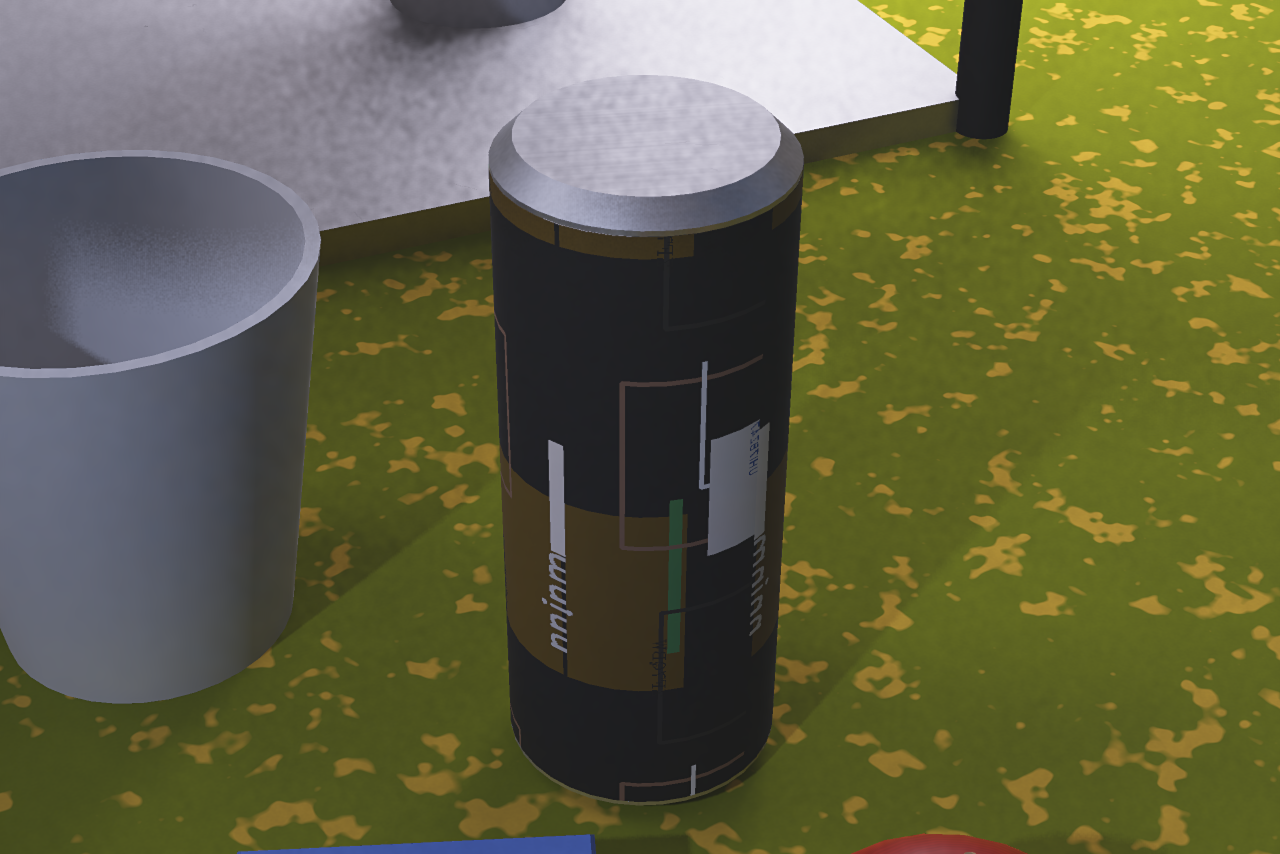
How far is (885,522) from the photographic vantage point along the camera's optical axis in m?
0.478

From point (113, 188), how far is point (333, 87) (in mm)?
212

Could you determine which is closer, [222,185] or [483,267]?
[222,185]

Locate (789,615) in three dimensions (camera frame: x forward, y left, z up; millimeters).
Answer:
(451, -33, -41)

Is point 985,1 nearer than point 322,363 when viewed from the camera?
No

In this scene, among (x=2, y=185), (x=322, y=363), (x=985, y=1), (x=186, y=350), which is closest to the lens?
(x=186, y=350)

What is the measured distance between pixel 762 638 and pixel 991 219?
0.798 feet

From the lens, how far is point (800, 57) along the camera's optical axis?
2.171 feet

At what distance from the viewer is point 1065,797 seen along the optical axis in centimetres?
40.5

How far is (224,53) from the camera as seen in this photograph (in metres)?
0.662

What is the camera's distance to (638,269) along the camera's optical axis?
1.081ft

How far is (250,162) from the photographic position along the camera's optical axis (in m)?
0.600

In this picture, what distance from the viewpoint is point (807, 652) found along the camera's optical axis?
0.441 m

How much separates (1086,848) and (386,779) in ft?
0.448

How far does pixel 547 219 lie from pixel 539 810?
0.424ft

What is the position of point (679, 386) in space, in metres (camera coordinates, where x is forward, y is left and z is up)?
(0.343, -0.007, 0.007)

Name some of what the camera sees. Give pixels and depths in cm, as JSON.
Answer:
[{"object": "cup", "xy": [160, 444], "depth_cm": 38.1}]

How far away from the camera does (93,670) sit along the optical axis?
1.376 ft
